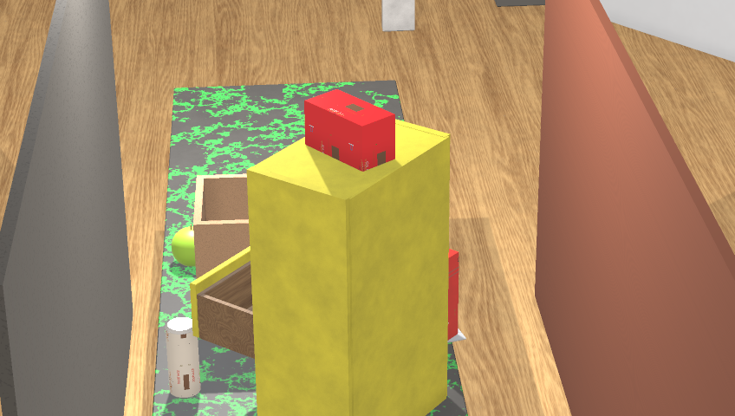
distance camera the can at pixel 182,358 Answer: It's about 3.04 metres away.
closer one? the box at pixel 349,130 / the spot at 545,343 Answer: The closer one is the box at pixel 349,130.
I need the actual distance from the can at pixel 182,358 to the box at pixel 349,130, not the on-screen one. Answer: I get 0.56 metres.
